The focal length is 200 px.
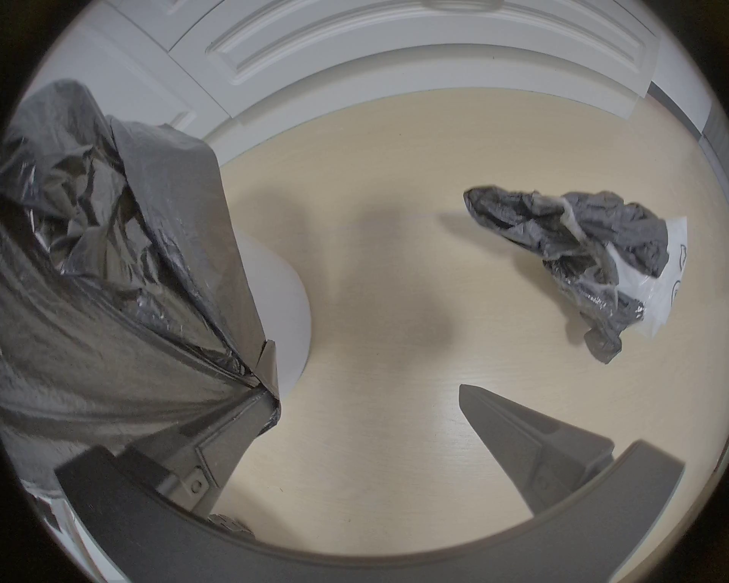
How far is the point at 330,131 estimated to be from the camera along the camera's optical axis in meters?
0.258

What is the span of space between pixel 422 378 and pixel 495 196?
14.2cm

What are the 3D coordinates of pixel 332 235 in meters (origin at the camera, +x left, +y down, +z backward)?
(0.035, -0.062, -0.209)

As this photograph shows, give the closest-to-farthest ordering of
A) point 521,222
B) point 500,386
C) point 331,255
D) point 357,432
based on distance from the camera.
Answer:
point 521,222 → point 500,386 → point 357,432 → point 331,255

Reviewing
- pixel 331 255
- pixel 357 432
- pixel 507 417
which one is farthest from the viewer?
pixel 331 255

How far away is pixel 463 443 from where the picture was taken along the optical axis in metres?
0.128

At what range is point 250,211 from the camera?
0.266 meters

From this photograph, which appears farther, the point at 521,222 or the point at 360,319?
the point at 360,319

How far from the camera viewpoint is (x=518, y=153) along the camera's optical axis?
16.3 cm

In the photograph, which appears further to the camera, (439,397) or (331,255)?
(331,255)

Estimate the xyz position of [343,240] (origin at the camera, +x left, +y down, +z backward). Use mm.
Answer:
(23, -55, -203)

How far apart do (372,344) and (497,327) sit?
0.107 m

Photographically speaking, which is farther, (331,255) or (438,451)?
(331,255)

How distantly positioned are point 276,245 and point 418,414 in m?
0.241

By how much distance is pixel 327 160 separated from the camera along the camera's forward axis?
241 millimetres

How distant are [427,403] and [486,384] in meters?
0.051

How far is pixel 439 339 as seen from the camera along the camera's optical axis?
0.154 m

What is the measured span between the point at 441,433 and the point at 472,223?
0.187 meters

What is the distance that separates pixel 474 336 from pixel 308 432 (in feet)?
0.596

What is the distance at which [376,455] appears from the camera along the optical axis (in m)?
0.145

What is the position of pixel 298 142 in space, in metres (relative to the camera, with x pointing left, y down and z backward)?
(0.114, -0.253, -0.275)

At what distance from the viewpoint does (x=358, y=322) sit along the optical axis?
17.8 centimetres

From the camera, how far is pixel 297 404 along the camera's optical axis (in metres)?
0.178
